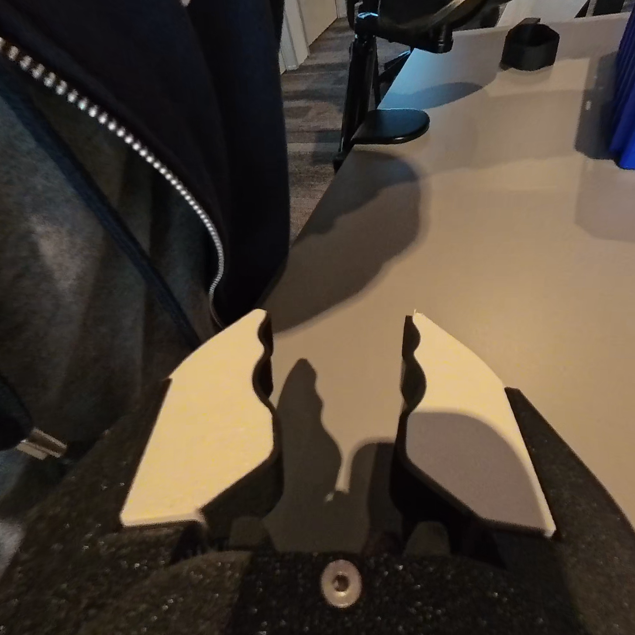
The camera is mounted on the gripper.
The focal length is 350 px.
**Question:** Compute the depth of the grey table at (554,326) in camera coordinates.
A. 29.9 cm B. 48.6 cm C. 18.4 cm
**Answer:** C. 18.4 cm

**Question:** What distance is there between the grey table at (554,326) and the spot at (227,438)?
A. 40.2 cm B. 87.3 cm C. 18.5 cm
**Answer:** C. 18.5 cm

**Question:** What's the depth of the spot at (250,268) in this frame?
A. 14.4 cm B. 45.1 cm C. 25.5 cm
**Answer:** C. 25.5 cm

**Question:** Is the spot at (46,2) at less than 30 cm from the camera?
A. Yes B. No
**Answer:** A. Yes

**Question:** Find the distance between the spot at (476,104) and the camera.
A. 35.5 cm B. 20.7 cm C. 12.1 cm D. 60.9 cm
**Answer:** A. 35.5 cm

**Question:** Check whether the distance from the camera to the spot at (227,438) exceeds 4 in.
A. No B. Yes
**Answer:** A. No

